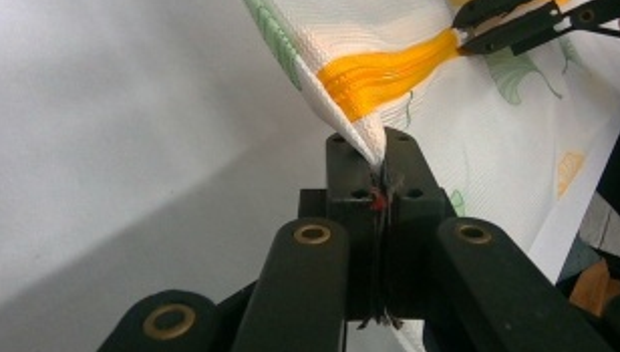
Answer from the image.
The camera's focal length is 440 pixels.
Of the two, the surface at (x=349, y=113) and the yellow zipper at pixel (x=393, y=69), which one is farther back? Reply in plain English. I think the yellow zipper at pixel (x=393, y=69).
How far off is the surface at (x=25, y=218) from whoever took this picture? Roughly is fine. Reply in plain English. About 103 millimeters from the camera.
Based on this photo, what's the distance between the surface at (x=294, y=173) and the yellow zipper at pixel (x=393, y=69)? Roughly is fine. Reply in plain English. ~73 millimeters
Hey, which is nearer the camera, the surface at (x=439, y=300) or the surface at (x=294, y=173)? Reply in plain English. The surface at (x=439, y=300) is the nearer one.
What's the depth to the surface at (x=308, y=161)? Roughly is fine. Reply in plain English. About 148 millimeters.
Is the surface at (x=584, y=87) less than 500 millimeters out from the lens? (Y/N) Y
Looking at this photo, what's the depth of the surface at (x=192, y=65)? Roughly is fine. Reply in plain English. I'd estimate 140 millimeters.
